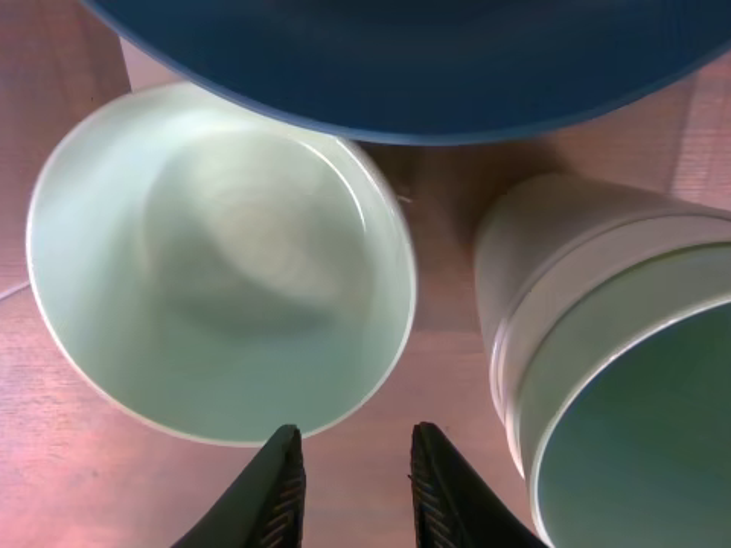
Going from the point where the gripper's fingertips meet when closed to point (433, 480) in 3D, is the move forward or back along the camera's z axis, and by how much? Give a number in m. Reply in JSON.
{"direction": "back", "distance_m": 0.024}

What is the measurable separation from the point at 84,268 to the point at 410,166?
0.409 feet

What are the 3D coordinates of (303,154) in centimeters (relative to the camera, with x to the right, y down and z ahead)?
(-2.4, -4.6, 19.2)

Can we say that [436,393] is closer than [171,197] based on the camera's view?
No

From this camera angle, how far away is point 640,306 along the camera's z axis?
0.086 m

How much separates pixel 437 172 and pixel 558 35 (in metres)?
0.073

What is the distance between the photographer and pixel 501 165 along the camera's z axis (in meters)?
0.194

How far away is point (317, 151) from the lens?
191 mm

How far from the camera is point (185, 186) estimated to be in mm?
198

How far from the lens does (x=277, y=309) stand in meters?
0.217

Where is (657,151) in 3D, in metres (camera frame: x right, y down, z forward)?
(0.113, -0.048, 0.191)

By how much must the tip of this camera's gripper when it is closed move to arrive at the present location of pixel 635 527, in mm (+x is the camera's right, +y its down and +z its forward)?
(65, 26, 20)

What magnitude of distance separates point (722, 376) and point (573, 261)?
6.8cm

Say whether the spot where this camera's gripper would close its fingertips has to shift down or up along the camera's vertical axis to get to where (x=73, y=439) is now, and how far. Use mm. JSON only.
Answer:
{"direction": "down", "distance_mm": 51}

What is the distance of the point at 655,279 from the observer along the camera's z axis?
89 mm

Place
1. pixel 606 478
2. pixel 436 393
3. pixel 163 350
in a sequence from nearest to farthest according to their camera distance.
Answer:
pixel 606 478 < pixel 163 350 < pixel 436 393

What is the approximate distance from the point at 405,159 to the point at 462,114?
0.265ft

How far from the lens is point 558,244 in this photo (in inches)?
4.59

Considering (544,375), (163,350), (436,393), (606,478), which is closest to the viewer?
(544,375)

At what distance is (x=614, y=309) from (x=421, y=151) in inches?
4.66

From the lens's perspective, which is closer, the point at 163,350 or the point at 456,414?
the point at 163,350

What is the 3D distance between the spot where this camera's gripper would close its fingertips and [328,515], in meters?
0.204

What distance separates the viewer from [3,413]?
24.5cm

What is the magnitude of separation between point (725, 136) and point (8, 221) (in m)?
0.291

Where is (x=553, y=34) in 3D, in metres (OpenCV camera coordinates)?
(0.050, -0.063, 0.130)

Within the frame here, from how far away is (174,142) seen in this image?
18.9cm

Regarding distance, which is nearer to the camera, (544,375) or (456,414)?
(544,375)
